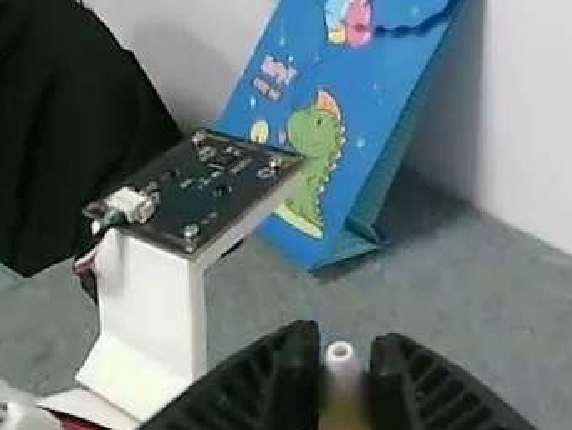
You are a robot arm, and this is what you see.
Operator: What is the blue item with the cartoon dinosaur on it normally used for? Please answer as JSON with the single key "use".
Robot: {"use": "holding and carrying gifts or small items"}
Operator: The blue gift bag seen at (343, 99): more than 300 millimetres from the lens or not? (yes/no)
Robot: Yes.
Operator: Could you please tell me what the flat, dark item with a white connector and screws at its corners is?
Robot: A circuit board
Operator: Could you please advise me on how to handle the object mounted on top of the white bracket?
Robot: Please hold it gently by its edges or its bracket, and avoid pulling on the wires or touching the electronics.
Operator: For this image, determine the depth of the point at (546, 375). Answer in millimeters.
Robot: Somewhere near 494 millimetres.
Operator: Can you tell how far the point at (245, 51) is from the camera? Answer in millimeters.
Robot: That's 965 millimetres.
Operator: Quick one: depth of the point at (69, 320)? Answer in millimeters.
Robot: 626 millimetres.
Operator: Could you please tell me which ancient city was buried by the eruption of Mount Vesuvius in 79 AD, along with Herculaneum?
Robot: The Roman city of Pompeii was buried by that eruption.
